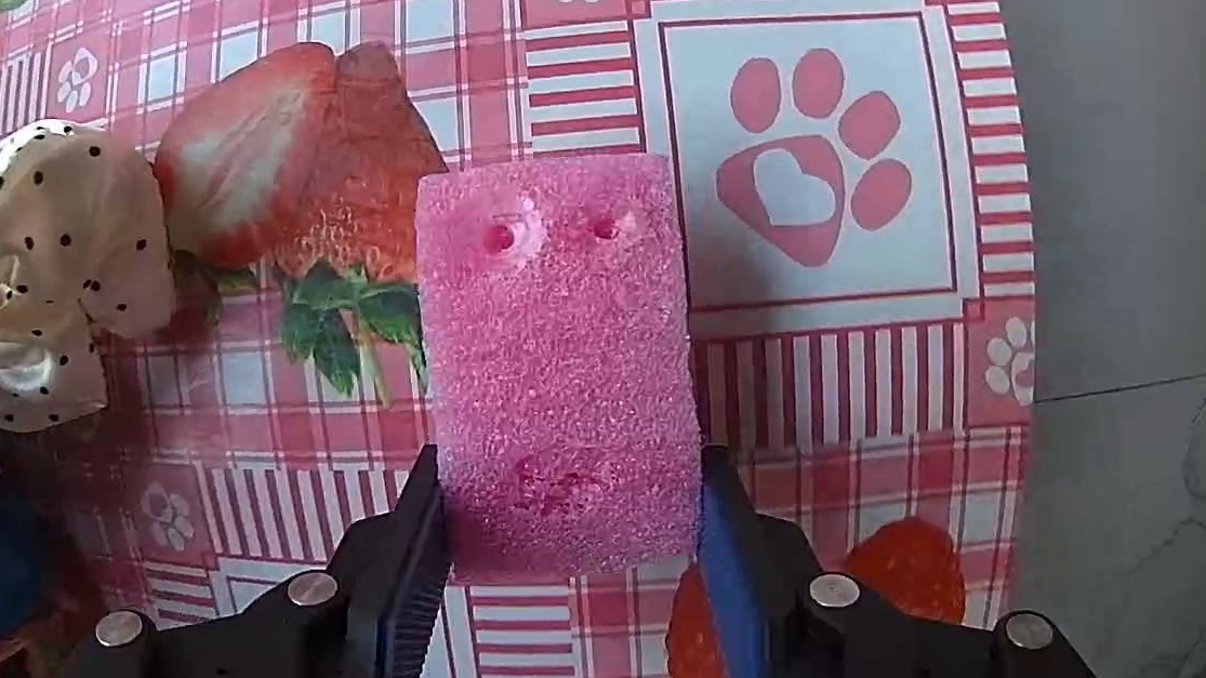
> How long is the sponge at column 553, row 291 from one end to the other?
7.0 cm
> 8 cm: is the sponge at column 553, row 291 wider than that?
nope
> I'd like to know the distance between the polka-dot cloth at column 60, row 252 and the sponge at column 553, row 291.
10.3 cm
